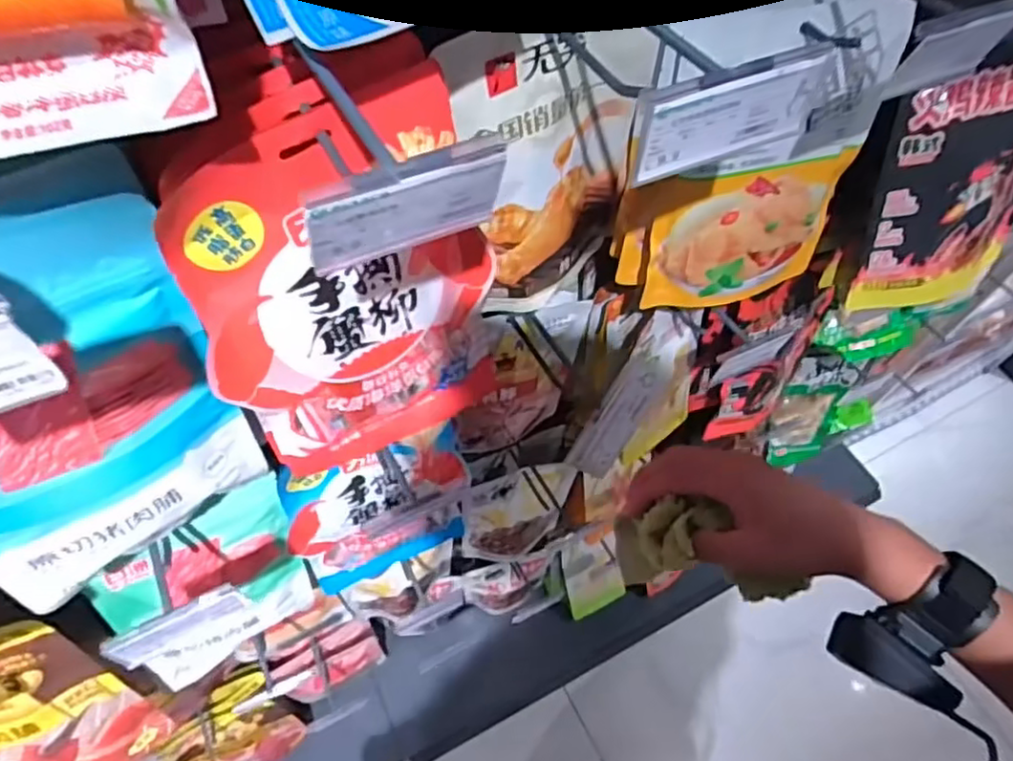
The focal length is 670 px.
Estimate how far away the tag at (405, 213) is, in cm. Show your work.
Edges: (307, 234), (504, 171)
Physical size ≈ 8.1 cm
Size in the image = sqrt((504 - 307)^2 + (234 - 171)^2) = 207 px
Distance = focal length * physical size / size in the image = 670 * 8.1 / 207 = 26.2 cm
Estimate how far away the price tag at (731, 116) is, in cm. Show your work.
Edges: (636, 135), (831, 74)
Physical size ≈ 9.5 cm
Size in the image = sqrt((831 - 636)^2 + (135 - 74)^2) = 204 px
Distance = focal length * physical size / size in the image = 670 * 9.5 / 204 = 31.2 cm
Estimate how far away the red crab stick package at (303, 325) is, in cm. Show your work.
Edges: (266, 49), (377, 450)
Physical size ≈ 26.6 cm
Size in the image = sqrt((377 - 266)^2 + (450 - 49)^2) = 416 px
Distance = focal length * physical size / size in the image = 670 * 26.6 / 416 = 42.8 cm
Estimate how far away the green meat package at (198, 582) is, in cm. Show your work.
Edges: (101, 653), (287, 529)
Physical size ≈ 20.6 cm
Size in the image = sqrt((287 - 101)^2 + (653 - 529)^2) = 224 px
Distance = focal length * physical size / size in the image = 670 * 20.6 / 224 = 61.6 cm
